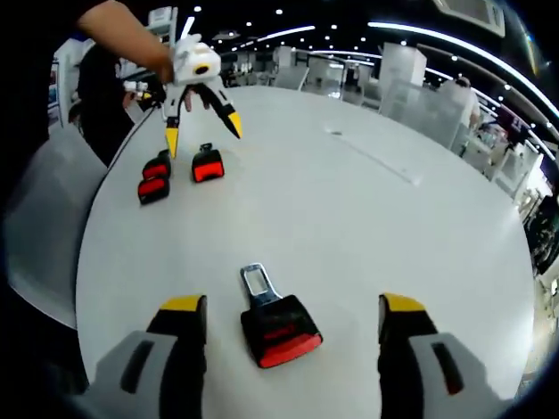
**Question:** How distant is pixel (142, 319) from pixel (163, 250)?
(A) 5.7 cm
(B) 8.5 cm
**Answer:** (B) 8.5 cm

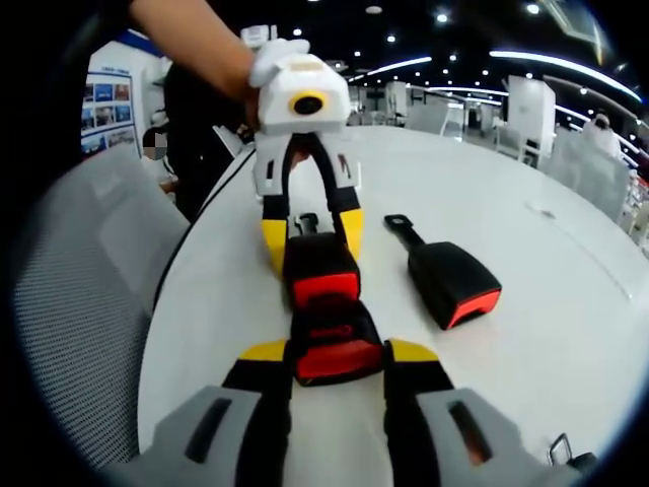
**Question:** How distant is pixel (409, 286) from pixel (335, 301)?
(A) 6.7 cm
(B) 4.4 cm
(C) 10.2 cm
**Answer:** (A) 6.7 cm

